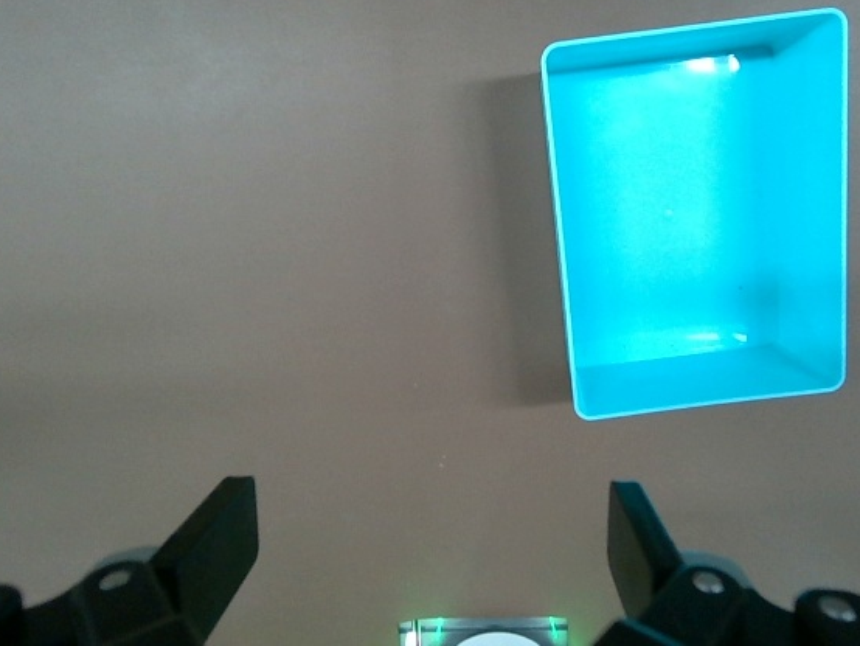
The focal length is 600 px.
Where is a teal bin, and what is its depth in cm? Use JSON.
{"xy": [697, 137], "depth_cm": 58.6}
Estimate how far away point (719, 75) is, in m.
0.574
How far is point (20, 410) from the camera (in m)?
0.645
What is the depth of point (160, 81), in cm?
57.6
